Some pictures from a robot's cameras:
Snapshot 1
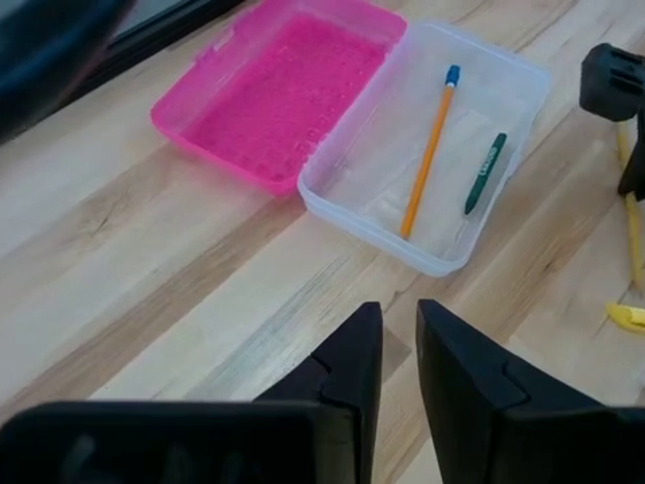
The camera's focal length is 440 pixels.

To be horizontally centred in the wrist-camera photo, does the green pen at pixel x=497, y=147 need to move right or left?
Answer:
Left
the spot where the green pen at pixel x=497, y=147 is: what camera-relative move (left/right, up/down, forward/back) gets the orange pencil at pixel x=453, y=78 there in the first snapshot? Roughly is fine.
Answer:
3 cm right, then 7 cm down, then 3 cm back
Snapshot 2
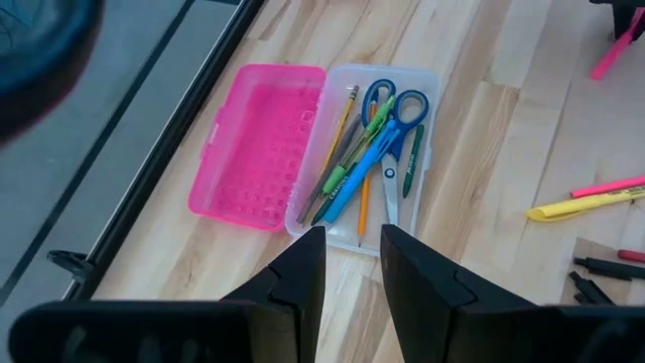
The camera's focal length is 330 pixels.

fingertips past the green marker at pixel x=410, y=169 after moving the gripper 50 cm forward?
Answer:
Yep
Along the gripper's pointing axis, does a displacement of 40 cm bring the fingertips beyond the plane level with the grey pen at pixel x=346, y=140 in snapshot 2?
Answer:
Yep
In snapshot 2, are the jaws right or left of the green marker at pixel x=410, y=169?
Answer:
Left
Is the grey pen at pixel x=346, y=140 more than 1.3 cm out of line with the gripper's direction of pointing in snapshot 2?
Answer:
Yep
